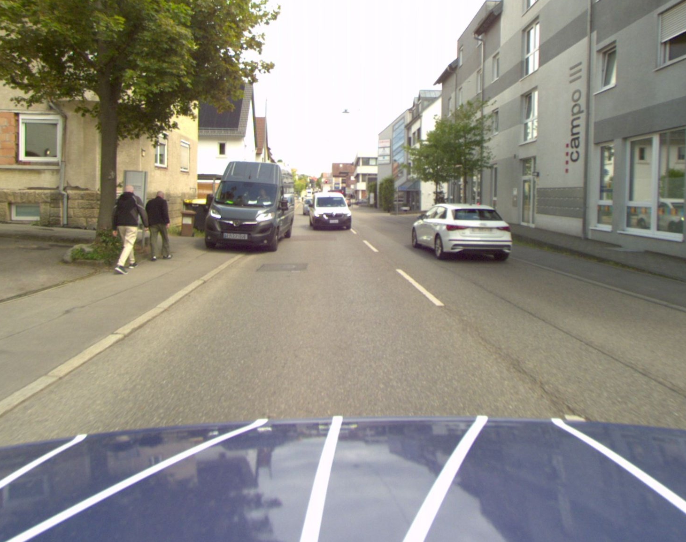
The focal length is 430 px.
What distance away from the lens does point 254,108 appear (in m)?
44.3

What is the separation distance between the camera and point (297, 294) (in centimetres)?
767

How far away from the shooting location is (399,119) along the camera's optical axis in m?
52.5

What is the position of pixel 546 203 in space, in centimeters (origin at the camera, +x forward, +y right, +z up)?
(1625, 780, 264)

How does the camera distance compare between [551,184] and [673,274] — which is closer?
[673,274]

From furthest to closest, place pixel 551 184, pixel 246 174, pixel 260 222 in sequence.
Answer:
pixel 551 184 → pixel 246 174 → pixel 260 222

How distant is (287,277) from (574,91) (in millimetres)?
11823

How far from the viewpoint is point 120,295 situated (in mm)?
7334

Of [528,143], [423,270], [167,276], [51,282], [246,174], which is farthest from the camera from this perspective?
[528,143]

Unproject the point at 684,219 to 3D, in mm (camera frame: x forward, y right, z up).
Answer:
(9773, 7792, 1217)

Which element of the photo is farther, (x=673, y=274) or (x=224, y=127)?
(x=224, y=127)

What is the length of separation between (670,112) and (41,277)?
13946mm

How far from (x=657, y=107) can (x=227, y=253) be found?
1186 cm

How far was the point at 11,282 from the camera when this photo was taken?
750 centimetres

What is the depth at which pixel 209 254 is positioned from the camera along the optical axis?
12072 mm

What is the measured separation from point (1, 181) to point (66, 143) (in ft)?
7.91

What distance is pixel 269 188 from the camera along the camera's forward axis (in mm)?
12487

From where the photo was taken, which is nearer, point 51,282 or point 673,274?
point 51,282

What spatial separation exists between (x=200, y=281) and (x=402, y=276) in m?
4.14

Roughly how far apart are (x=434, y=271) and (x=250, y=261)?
15.8 feet

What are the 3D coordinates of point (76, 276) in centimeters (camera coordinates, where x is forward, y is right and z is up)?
(820, -507, -6)

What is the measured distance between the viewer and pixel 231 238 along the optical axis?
11591mm

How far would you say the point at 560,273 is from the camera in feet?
32.1
